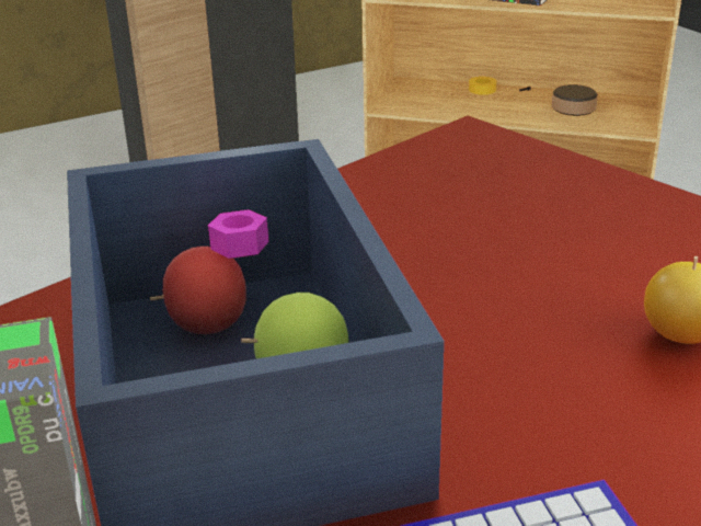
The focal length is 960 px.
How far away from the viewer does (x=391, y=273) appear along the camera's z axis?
1.971 ft

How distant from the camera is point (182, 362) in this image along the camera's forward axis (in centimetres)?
72.3

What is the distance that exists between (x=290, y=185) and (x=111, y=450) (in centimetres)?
32.7

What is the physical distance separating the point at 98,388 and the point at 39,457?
7.5 centimetres

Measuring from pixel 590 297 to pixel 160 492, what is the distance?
0.411 m

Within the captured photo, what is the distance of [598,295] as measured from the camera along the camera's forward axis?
0.795m

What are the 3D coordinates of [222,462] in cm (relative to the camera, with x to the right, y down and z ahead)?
(-7.1, 11.2, 53.7)

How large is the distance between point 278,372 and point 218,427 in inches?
1.82

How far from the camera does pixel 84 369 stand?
20.51 inches

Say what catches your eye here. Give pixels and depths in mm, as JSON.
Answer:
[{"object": "nut", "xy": [238, 233], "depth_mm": 714}]

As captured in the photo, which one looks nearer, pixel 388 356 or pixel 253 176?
pixel 388 356

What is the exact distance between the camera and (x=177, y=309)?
0.720 m

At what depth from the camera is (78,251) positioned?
0.634 meters

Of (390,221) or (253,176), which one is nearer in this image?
(253,176)

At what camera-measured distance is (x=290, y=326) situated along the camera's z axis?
591mm

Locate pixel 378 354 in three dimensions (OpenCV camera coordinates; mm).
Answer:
(15, 50, 529)

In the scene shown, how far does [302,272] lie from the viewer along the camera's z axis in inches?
32.65
